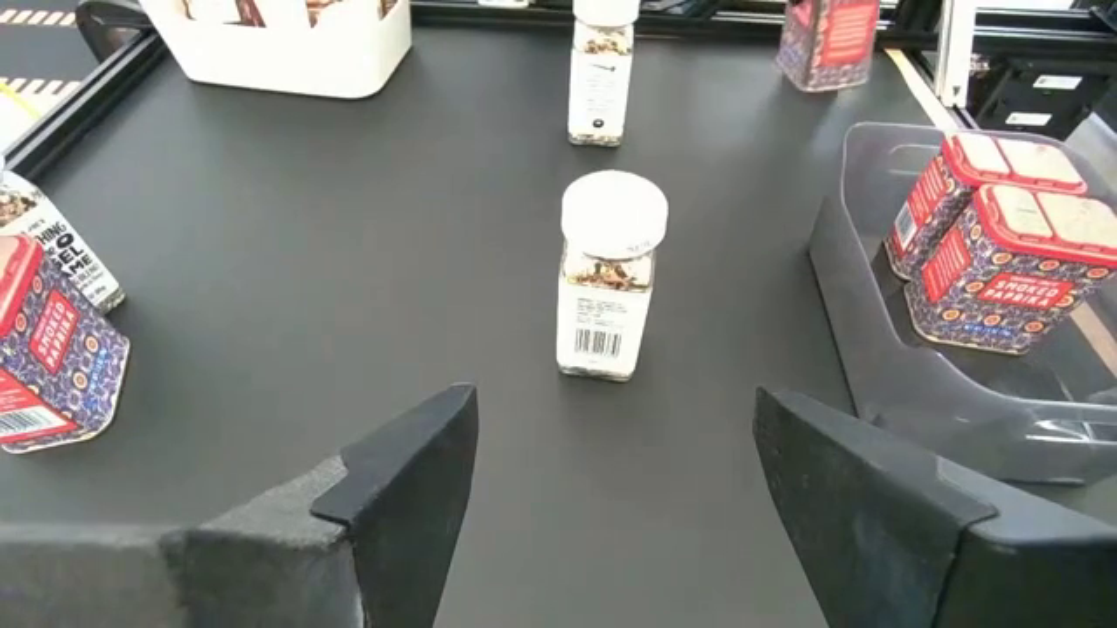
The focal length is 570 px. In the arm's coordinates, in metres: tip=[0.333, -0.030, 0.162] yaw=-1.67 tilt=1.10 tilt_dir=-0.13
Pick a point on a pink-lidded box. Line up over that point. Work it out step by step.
Pink-lidded box: pixel (63, 349)
Where the gripper would land: below the picture
Offset right in the picture ≈ -0.238 m
Offset up in the picture ≈ 0.109 m
Picture right, in the arm's axes = (cos(yaw), sin(yaw)) = (cos(-1.67), sin(-1.67)) = (-0.099, -0.995)
Picture up, in the arm's axes = (-sin(yaw), cos(yaw)) = (0.995, -0.099)
Move = offset right × picture right + offset up × picture up = -0.238 × (-0.099, -0.995) + 0.109 × (0.995, -0.099) = (0.132, 0.226) m
Goal = tip + move = (0.333, -0.030) + (0.132, 0.226) = (0.465, 0.196) m
Length of the move = √(0.132² + 0.226²) = 0.262 m
Lined up already (within 0.02 m)? 0.262 ≥ 0.02, so no
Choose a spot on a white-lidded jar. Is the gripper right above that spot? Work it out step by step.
White-lidded jar: pixel (615, 203)
Where the gripper would land: below the picture
Offset right in the picture ≈ 0.015 m
Offset up in the picture ≈ 0.142 m
Picture right, in the arm's axes = (cos(yaw), sin(yaw)) = (cos(-1.67), sin(-1.67)) = (-0.099, -0.995)
Picture up, in the arm's axes = (-sin(yaw), cos(yaw)) = (0.995, -0.099)
Move = offset right × picture right + offset up × picture up = 0.015 × (-0.099, -0.995) + 0.142 × (0.995, -0.099) = (0.140, -0.029) m
Goal = tip + move = (0.333, -0.030) + (0.140, -0.029) = (0.473, -0.059) m
Length of the move = √(0.140² + (-0.029)²) = 0.143 m
Lined up (within 0.02 m)? 0.143 ≥ 0.02, so no
